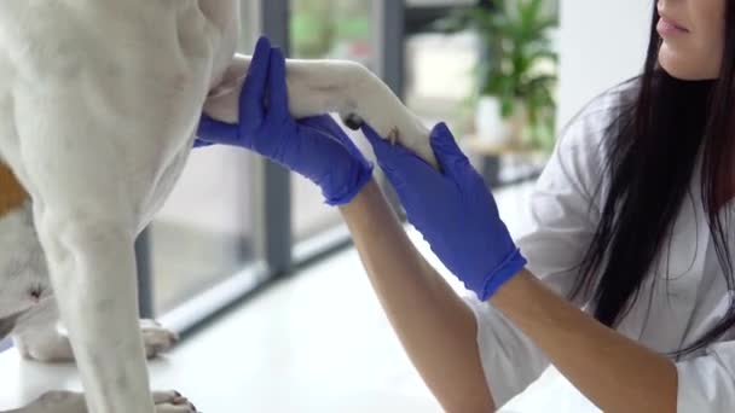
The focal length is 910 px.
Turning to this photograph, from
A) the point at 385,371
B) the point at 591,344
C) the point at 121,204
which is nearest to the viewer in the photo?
the point at 121,204

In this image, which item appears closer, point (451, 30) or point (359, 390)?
point (359, 390)

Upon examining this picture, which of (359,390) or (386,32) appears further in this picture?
(386,32)

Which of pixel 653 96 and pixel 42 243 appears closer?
pixel 42 243

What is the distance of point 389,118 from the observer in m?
1.09

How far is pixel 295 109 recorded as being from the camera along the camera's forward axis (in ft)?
3.61

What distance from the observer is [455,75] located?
4.56m

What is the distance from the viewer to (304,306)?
3141mm

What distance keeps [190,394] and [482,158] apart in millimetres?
3606

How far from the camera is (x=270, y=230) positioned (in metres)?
3.34

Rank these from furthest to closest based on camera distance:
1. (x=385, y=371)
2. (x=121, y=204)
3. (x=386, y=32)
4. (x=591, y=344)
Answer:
(x=386, y=32), (x=385, y=371), (x=591, y=344), (x=121, y=204)

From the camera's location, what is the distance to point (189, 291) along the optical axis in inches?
120

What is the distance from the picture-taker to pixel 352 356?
271 centimetres

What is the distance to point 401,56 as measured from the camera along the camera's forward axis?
401 cm

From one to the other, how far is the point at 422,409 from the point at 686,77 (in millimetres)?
540

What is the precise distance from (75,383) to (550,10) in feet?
12.2

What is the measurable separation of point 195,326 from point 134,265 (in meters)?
2.16

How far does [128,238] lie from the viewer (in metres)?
0.75

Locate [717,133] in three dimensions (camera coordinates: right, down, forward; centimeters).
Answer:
(45, -9, 118)

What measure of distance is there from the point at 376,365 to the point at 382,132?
5.40ft

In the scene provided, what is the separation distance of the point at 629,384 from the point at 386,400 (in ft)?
0.99

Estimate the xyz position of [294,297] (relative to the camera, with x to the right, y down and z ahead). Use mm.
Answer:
(-259, 323, 3225)

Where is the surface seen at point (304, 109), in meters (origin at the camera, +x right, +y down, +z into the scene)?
(-0.08, -0.12, 1.10)
